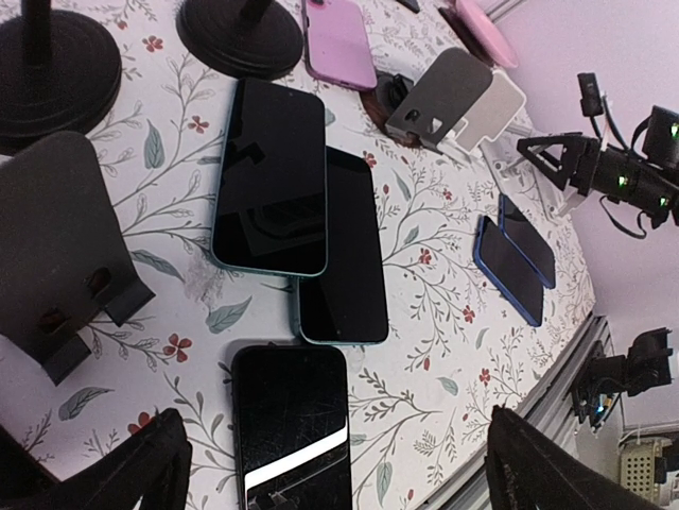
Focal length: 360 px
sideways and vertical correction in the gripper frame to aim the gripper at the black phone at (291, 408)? The in-plane displacement from the gripper axis to the black phone at (291, 408) amounts to 2.6 cm left and 7.4 cm down.
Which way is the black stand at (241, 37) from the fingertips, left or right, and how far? Around 7.4 cm left.
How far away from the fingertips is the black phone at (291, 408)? The fingertips are 10.4 cm from the black phone at (291, 408).
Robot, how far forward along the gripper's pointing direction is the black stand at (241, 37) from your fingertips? Approx. 22.3 cm.
